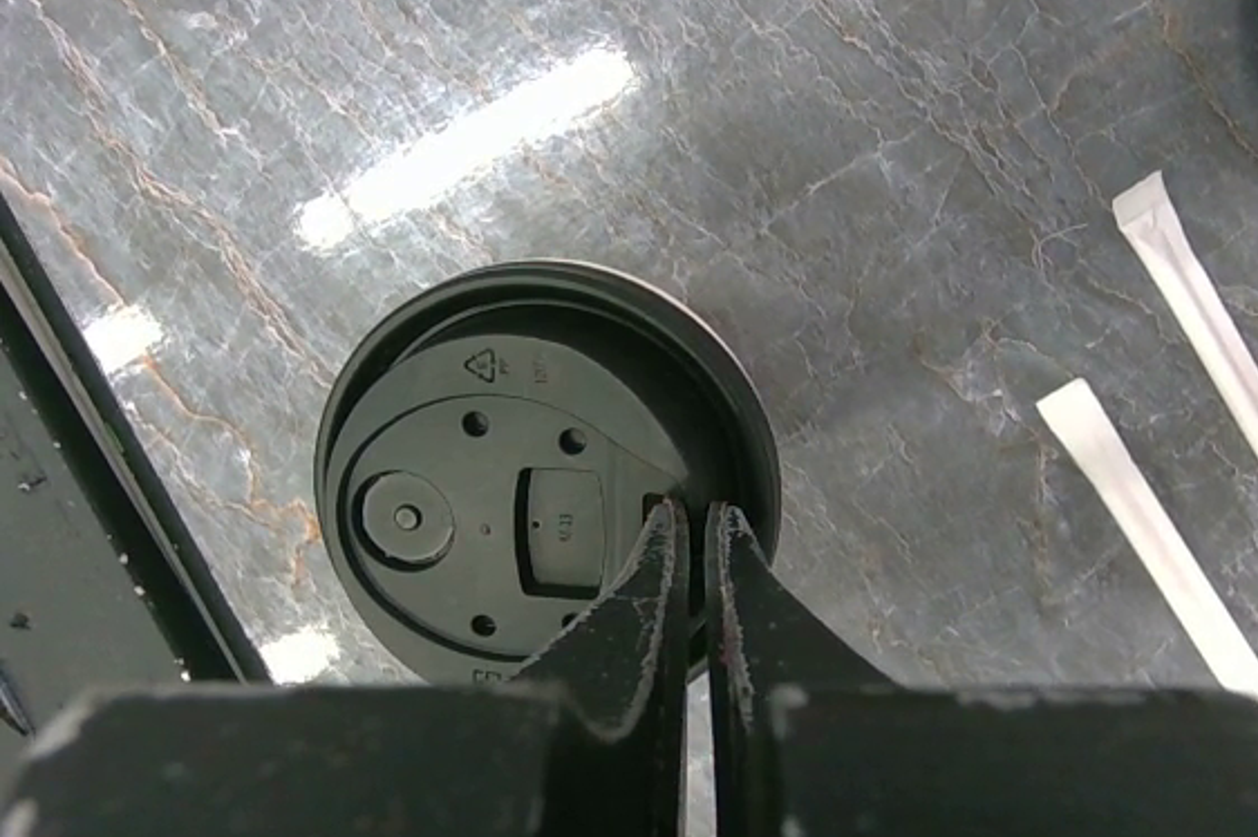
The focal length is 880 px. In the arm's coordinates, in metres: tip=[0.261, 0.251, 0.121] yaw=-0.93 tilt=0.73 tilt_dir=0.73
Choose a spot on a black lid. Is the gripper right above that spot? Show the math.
Black lid: pixel (504, 433)
Going straight down, the gripper lands at: (735, 425)
Offset right in the picture: about -0.032 m
Offset up in the picture: about 0.017 m
Picture right, in the arm's axes = (cos(yaw), sin(yaw)) = (cos(-0.93), sin(-0.93)) = (0.598, -0.802)
Picture up, in the arm's axes = (-sin(yaw), cos(yaw)) = (0.802, 0.598)
Move = offset right * picture right + offset up * picture up = -0.032 * (0.598, -0.802) + 0.017 * (0.802, 0.598) = (-0.006, 0.036) m
Goal = tip + move = (0.261, 0.251) + (-0.006, 0.036) = (0.255, 0.287) m
Length of the move = sqrt((-0.006)^2 + 0.036^2) = 0.036 m
Lined up (within 0.02 m)? 0.036 >= 0.02, so no
